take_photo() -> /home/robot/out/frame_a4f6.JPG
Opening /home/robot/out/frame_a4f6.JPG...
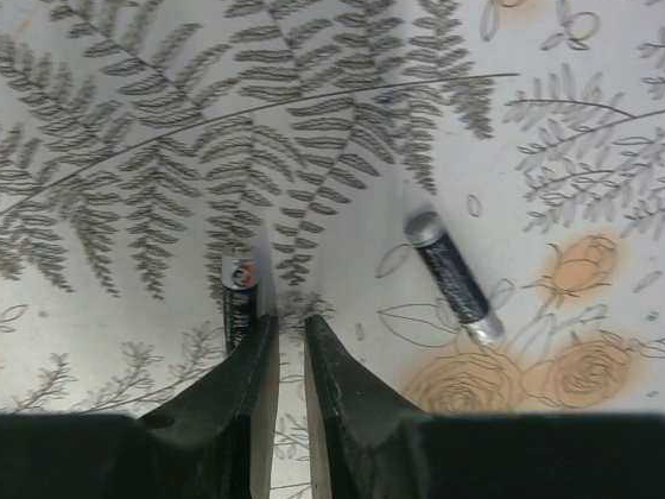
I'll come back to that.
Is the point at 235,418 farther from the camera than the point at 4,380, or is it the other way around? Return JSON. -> {"result": "point at 4,380"}
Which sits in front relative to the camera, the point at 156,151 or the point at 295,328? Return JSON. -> {"result": "point at 156,151"}
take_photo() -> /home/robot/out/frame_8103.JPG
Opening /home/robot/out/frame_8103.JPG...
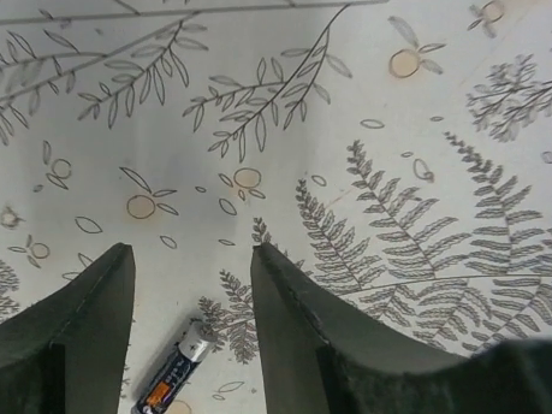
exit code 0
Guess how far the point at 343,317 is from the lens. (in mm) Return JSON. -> {"result_mm": 94}
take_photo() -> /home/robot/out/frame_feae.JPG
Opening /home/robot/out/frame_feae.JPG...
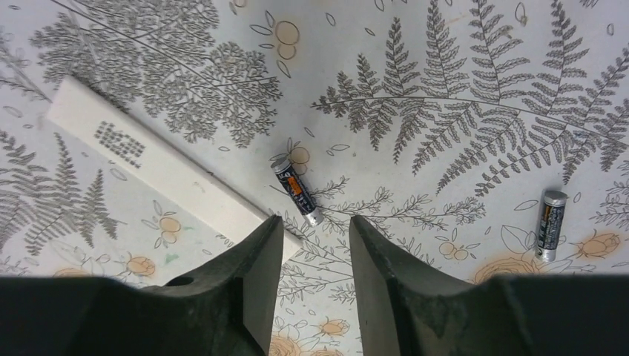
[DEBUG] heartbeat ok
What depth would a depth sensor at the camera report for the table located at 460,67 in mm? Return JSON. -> {"result_mm": 148}
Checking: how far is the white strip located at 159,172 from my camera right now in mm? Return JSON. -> {"result_mm": 177}
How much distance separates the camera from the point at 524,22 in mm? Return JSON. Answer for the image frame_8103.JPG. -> {"result_mm": 158}
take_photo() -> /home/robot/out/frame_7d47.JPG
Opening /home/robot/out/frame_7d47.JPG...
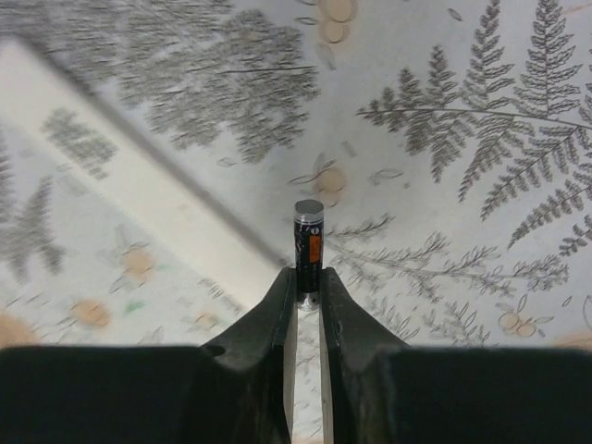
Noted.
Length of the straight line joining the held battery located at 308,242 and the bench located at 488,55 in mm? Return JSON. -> {"result_mm": 86}
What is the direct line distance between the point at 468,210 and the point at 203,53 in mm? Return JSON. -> {"result_mm": 114}
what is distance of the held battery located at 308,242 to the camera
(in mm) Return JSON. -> {"result_mm": 130}
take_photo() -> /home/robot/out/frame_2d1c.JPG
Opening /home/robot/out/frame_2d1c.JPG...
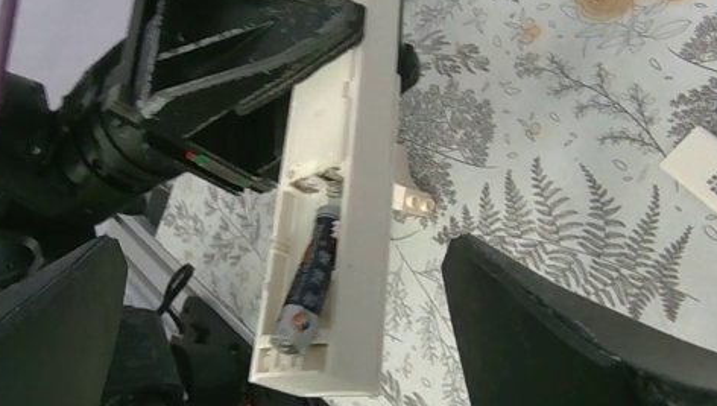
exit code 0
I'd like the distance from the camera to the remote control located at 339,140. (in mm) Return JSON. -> {"result_mm": 189}
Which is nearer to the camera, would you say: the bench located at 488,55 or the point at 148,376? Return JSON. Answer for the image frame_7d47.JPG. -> {"result": "point at 148,376"}
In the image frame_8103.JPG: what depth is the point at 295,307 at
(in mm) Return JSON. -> {"result_mm": 97}
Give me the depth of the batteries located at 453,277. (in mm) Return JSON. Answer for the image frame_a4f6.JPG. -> {"result_mm": 140}
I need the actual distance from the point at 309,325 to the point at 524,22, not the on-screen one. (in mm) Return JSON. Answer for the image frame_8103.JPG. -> {"result_mm": 120}
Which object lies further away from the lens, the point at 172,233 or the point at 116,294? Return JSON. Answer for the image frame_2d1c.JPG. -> {"result": "point at 172,233"}
